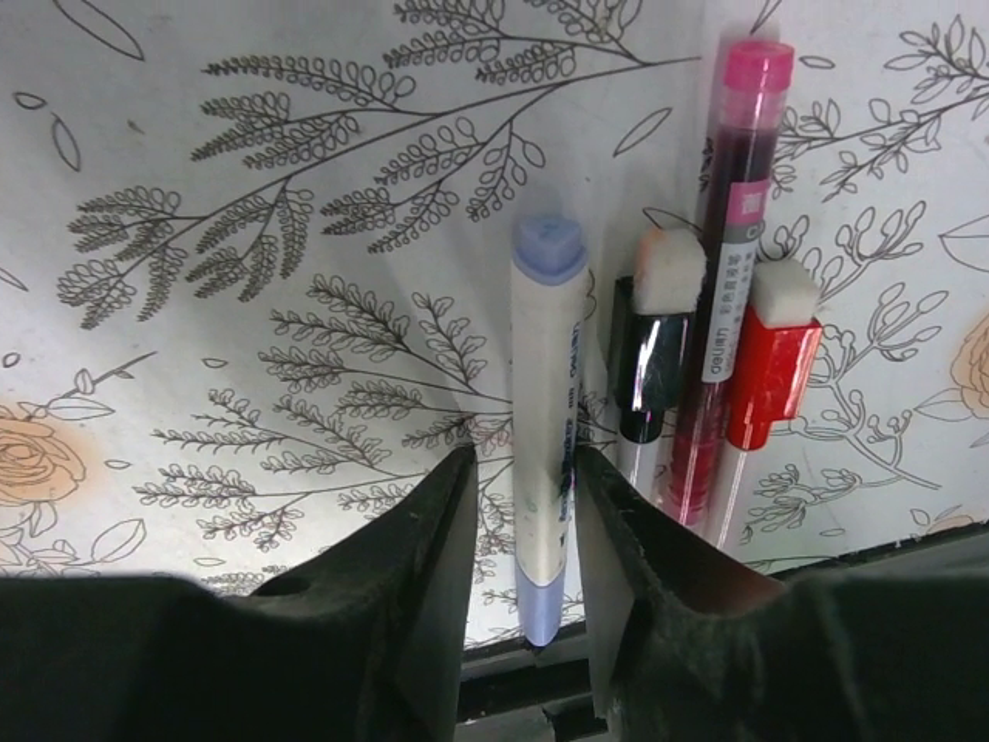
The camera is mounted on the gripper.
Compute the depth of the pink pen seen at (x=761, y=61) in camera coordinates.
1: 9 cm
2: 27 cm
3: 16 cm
1
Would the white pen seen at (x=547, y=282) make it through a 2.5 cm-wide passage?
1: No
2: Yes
2
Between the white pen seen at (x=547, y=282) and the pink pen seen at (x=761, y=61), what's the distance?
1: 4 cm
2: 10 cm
1
